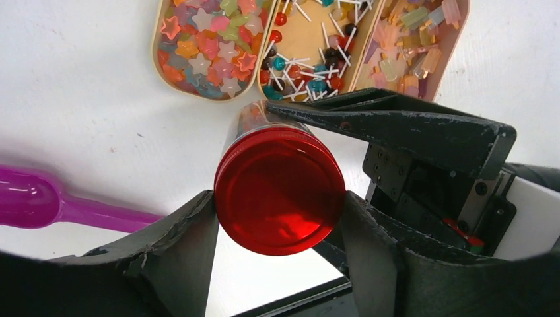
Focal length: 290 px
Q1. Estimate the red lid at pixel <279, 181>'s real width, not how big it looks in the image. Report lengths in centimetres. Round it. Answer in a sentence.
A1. The real-world width of the red lid at pixel <279, 181> is close to 6 cm.

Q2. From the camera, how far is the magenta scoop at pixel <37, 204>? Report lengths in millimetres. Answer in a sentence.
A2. The camera is separated from the magenta scoop at pixel <37, 204> by 293 mm.

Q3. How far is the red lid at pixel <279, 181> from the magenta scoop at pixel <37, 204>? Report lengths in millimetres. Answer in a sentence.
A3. The actual distance between the red lid at pixel <279, 181> and the magenta scoop at pixel <37, 204> is close to 301 mm.

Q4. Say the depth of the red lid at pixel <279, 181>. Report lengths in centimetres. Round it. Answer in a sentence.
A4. The red lid at pixel <279, 181> lies at roughly 13 cm from the camera.

